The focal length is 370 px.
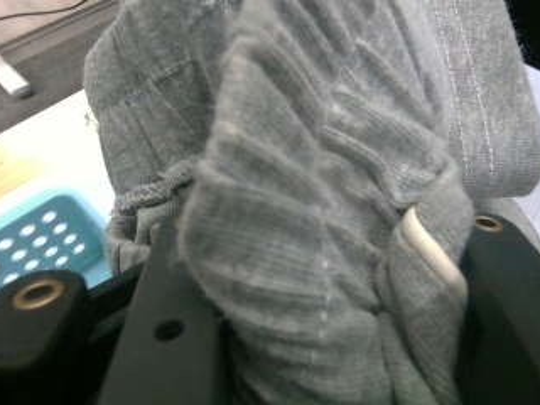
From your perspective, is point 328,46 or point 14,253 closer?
point 328,46

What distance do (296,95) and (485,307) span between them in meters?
0.050

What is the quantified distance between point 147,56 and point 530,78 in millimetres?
550

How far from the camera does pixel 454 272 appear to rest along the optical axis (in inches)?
2.57

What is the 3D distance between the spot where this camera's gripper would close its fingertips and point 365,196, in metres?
0.038

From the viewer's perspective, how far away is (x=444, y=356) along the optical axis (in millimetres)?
66

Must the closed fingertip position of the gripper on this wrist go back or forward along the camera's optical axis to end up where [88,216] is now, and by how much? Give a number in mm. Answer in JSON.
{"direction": "forward", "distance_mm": 161}

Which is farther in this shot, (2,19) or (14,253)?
(2,19)

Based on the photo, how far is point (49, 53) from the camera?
1440mm

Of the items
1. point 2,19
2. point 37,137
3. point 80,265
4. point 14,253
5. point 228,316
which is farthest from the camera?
point 2,19

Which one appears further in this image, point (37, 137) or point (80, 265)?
point (37, 137)

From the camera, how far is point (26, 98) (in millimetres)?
1303

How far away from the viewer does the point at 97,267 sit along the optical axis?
0.309 m

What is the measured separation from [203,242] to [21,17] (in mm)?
1676

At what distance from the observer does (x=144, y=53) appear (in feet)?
0.308

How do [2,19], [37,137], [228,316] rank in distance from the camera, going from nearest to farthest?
[228,316], [37,137], [2,19]

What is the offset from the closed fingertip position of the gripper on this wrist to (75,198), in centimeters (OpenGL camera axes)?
(-14.5, -0.2, -15.2)

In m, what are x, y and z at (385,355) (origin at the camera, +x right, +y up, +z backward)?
(0.022, -0.029, -0.067)

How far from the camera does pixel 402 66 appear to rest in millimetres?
74

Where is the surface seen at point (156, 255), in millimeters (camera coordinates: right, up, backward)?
(-23, -11, -75)

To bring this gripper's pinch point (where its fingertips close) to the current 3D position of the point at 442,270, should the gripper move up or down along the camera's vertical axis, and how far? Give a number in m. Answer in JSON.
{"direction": "down", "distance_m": 0.017}

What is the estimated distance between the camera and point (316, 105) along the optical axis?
0.220 feet

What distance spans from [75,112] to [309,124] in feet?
1.370

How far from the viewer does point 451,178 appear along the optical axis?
74mm

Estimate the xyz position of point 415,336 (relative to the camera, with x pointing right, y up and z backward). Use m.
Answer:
(0.027, -0.025, -0.066)

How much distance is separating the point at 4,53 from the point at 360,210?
168.0 cm

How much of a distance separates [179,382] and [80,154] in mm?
381
